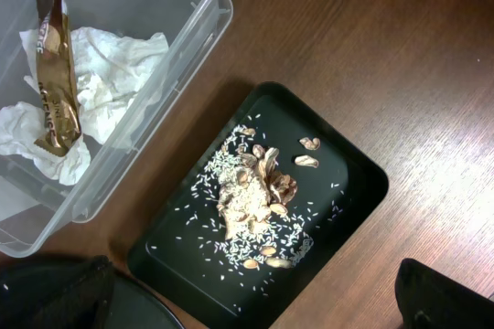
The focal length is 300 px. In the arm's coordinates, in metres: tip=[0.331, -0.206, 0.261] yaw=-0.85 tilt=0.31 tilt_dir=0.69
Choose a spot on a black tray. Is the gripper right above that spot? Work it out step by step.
Black tray: at (168, 265)
Spot straight below the gripper: (251, 166)
Offset right in the picture: about -0.106 m
Offset up in the picture: about -0.129 m
Picture right, in the arm's axes = (cos(yaw), sin(yaw)) = (cos(-0.85), sin(-0.85)) = (0.660, -0.751)
Picture up, in the arm's axes = (-sin(yaw), cos(yaw)) = (0.751, 0.660)
Move = offset right * picture right + offset up * picture up = -0.106 * (0.660, -0.751) + (-0.129) * (0.751, 0.660) = (-0.167, -0.006) m
Target = tip + move = (0.331, -0.206) + (-0.167, -0.006) = (0.164, -0.212) m
Length of the move = sqrt((-0.167)^2 + (-0.006)^2) = 0.167 m
Lined up (within 0.02 m)? 0.167 >= 0.02, so no
